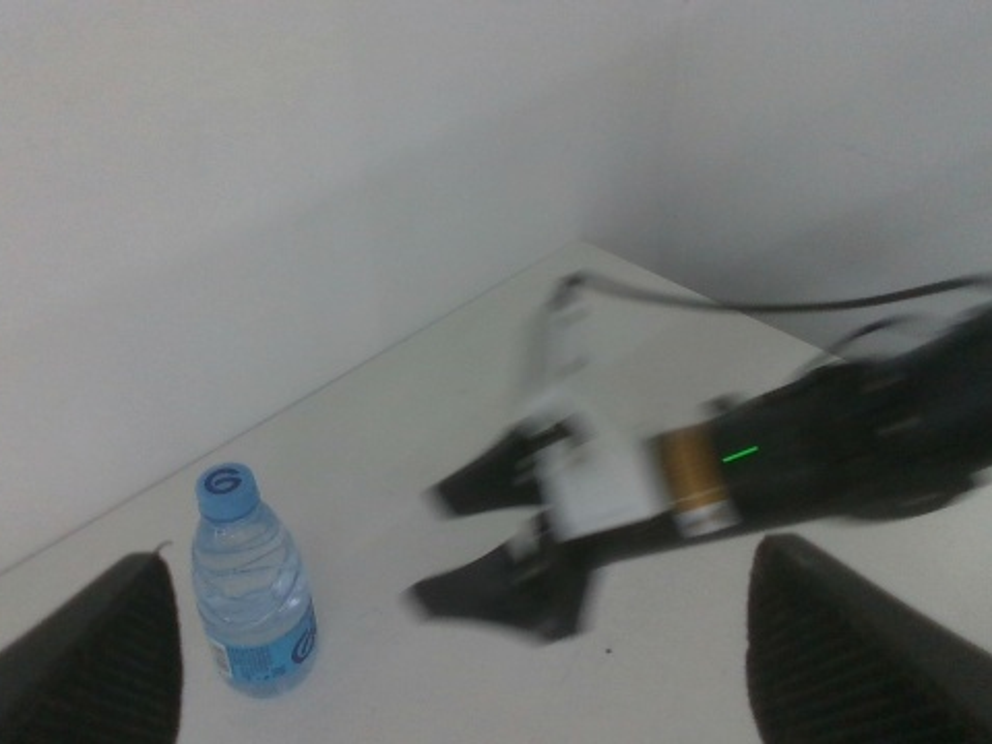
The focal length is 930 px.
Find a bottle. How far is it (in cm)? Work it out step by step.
Position in the image: (253, 608)
Edges: (195, 594), (302, 563)
Span in pixels = √((302 − 195)² + (594 − 563)²) = 111 px
Real span ≈ 5.9 cm
Distance = focal length × real span ÷ span in pixels = 930 × 5.9 ÷ 111 = 49.4 cm
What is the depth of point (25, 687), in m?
0.085
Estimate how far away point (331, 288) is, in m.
0.735
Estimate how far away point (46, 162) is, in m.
0.534
